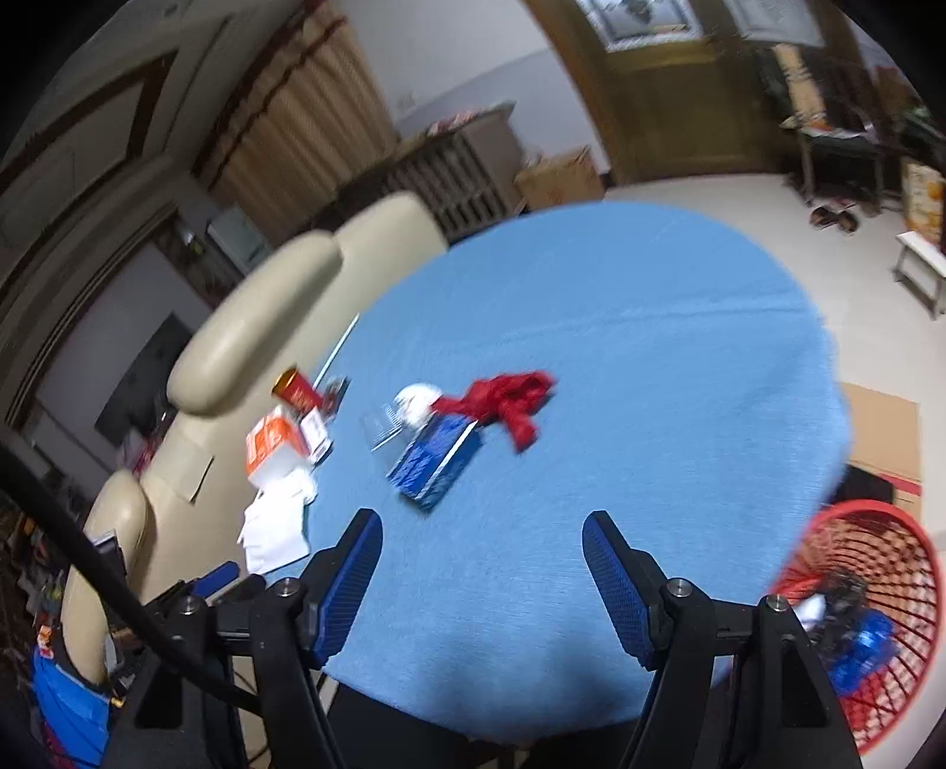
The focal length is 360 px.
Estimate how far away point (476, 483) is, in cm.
34.5
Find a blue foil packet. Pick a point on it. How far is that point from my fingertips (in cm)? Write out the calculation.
Where the fingertips would meet: at (481, 517), depth ≈ 12.9 cm
Blue foil packet: at (448, 442), depth ≈ 33.6 cm
Forward = object depth - fingertip depth = 33.6 - 12.9 = 20.7 cm
Right of the fingertips ≈ -2.9 cm
Down from the fingertips ≈ -1.3 cm
Total distance = sqrt(forward^2 + right^2 + down^2) = sqrt(20.7^2 + (-2.9)^2 + (-1.3)^2) = 20.9 cm
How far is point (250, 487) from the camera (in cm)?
64.1
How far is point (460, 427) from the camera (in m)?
0.341
